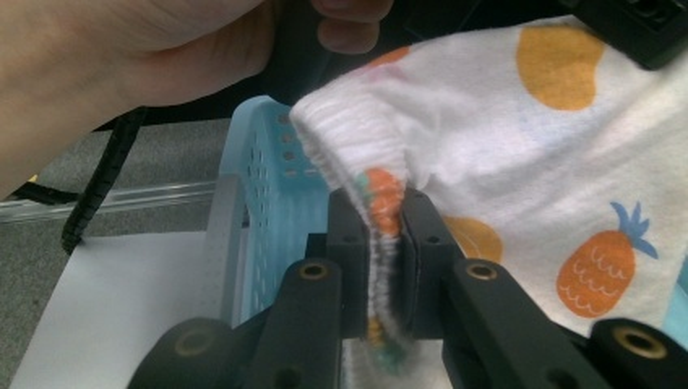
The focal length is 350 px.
**Question:** Okay, the cloth @ <518, 154> versus point <34, 355>: which one's closer to the camera?
**Answer:** the cloth @ <518, 154>

**Question:** What is the true 3D distance from point <177, 170> to the cloth @ <518, 154>?
**Answer:** approx. 129.8 centimetres

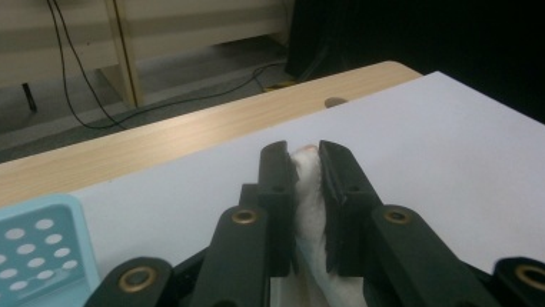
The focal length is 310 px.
**Question:** Okay, point <534, 233> versus the light blue basket @ <20, 246>: which one's closer to the camera?
**Answer:** the light blue basket @ <20, 246>

**Question:** What is the true 3D distance from the light blue basket @ <20, 246> to point <501, 56>?
**Answer:** approx. 116.8 centimetres

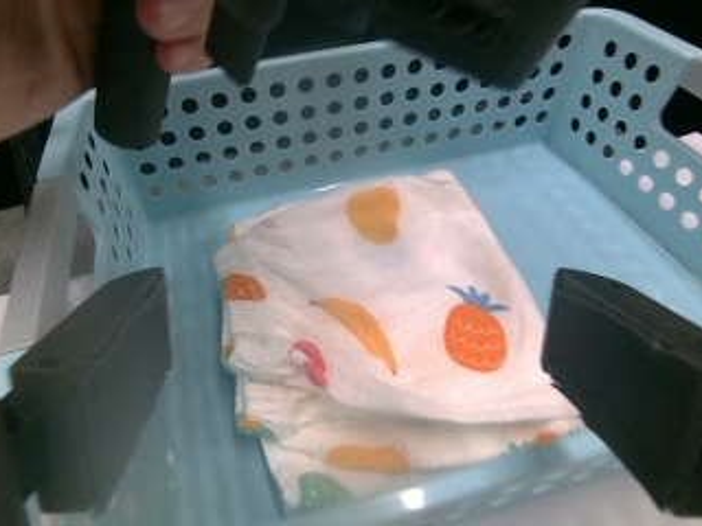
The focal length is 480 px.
**Question:** Okay, the folded cloth @ <374, 329> versus the basket @ <617, 141>: which one's closer to the camera?
**Answer:** the folded cloth

**Question:** What is the true 3D distance from the folded cloth @ <374, 329> to the basket @ <617, 141>?
**Answer:** approx. 17.9 centimetres

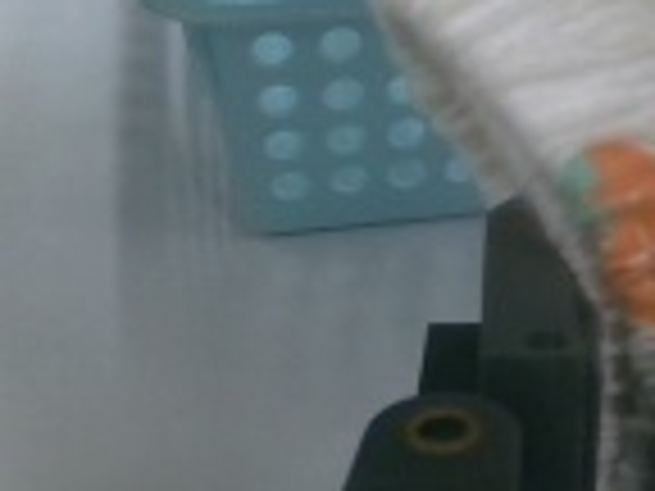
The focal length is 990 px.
**Question:** Okay, the perforated blue basket @ <311, 97> versus point <407, 247>: which one's closer to the camera?
**Answer:** the perforated blue basket @ <311, 97>

**Question:** What is the true 3D distance from the perforated blue basket @ <311, 97> to point <270, 375>?
**Answer:** approx. 7.0 centimetres

